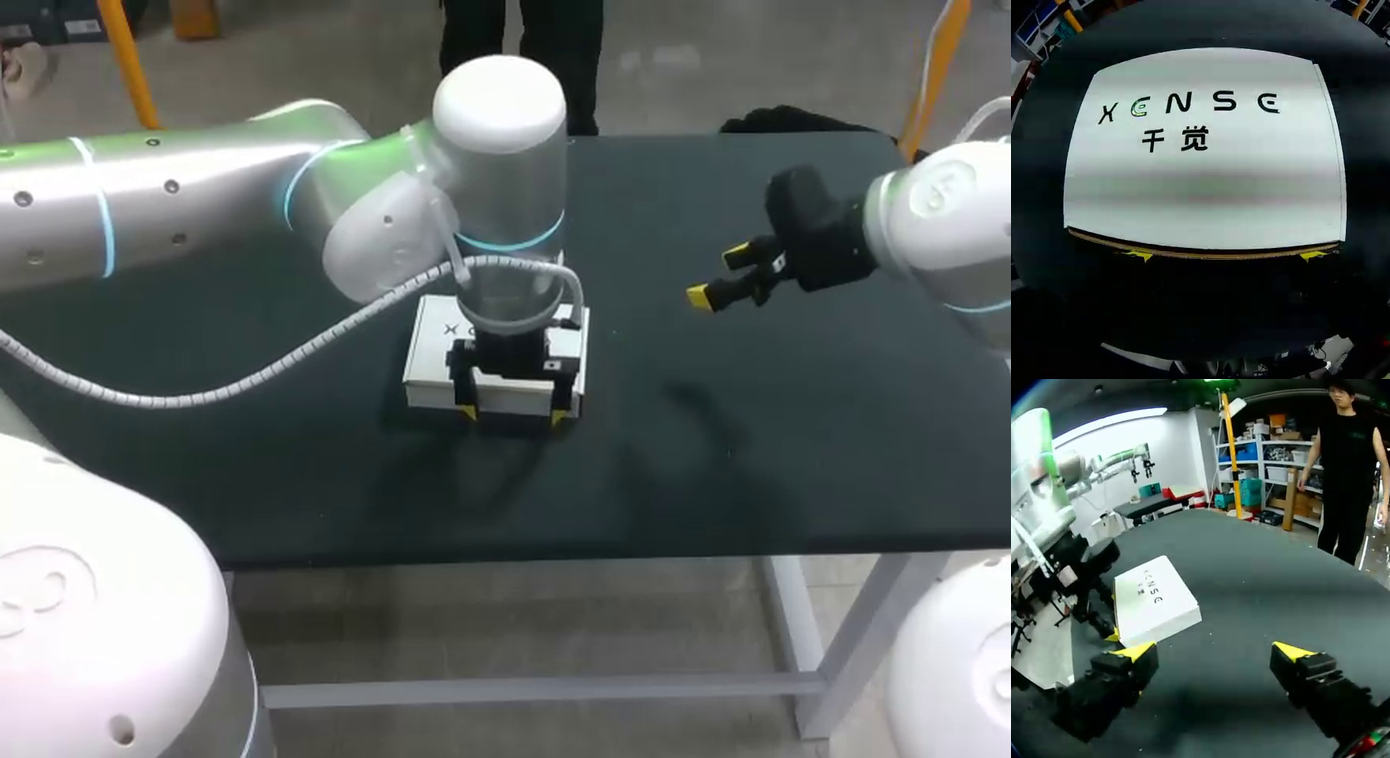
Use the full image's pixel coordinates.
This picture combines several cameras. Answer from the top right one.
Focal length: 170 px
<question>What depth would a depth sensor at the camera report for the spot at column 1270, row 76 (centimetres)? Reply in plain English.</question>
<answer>It's about 8.3 centimeters away.</answer>
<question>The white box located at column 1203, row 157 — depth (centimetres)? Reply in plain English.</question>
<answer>Somewhere near 8.2 centimeters.</answer>
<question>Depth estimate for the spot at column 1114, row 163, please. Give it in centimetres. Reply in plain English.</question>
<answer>Somewhere near 8.8 centimeters.</answer>
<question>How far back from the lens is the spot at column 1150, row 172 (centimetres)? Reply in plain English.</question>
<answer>8.4 centimeters.</answer>
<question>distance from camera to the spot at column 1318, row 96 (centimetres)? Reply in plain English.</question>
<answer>7.8 centimeters.</answer>
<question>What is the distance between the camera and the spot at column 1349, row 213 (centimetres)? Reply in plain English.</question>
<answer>The depth is 10.4 centimeters.</answer>
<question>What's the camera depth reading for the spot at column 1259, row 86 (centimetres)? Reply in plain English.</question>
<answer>Its depth is about 8.2 centimeters.</answer>
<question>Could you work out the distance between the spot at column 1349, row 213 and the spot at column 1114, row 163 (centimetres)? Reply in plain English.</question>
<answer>About 18.7 centimeters.</answer>
